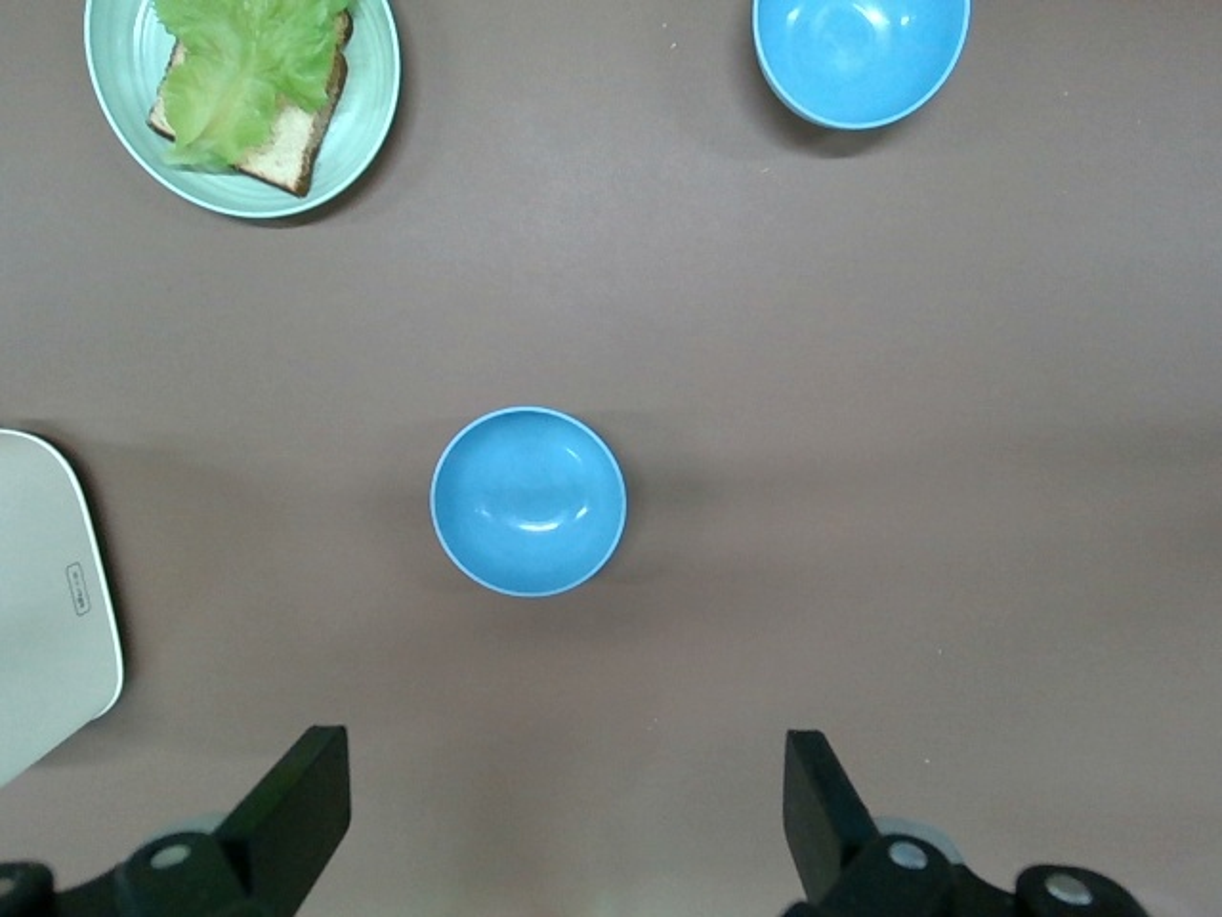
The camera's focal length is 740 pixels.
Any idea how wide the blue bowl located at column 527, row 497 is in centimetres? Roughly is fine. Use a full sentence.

The real-world width of the blue bowl located at column 527, row 497 is close to 14 centimeters.

